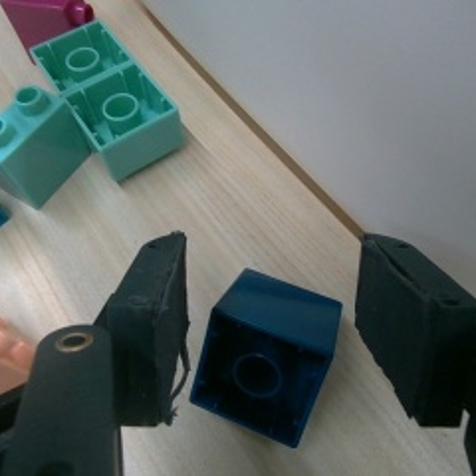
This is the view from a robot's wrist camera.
the dark blue brick width, estimated:
3.1 centimetres.
depth to the dark blue brick:
11.4 centimetres.
